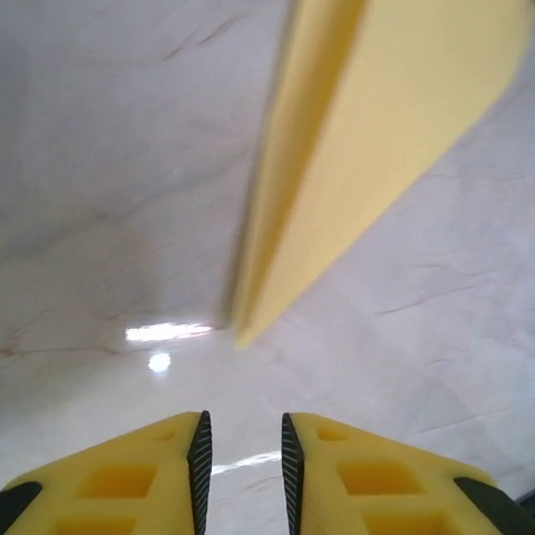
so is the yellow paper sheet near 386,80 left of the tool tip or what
no
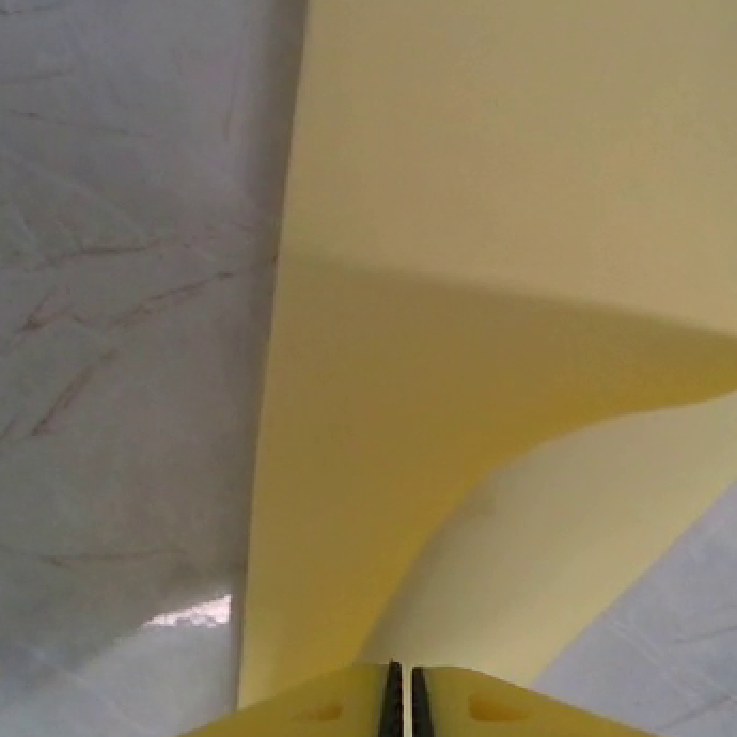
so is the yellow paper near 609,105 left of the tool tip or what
no
